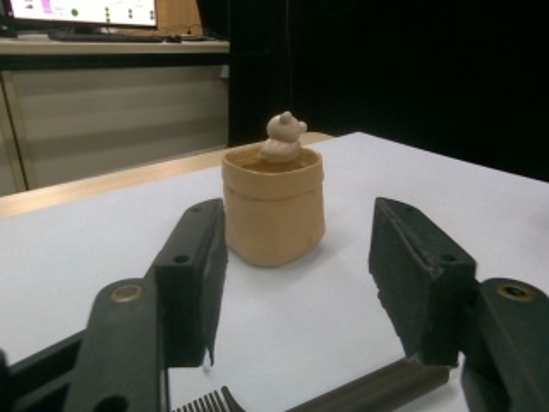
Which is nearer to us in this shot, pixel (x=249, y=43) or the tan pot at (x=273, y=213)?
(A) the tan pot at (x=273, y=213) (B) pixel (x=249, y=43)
(A) the tan pot at (x=273, y=213)
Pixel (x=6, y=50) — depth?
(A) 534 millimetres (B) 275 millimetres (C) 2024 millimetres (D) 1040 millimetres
(D) 1040 millimetres
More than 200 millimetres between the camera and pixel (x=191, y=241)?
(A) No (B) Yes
(A) No
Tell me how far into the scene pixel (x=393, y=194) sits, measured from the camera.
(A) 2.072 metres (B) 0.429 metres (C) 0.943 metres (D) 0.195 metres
(B) 0.429 metres
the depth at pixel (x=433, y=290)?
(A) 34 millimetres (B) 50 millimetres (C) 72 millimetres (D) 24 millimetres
(C) 72 millimetres
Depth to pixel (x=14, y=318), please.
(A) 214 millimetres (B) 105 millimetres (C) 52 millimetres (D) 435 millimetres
(A) 214 millimetres
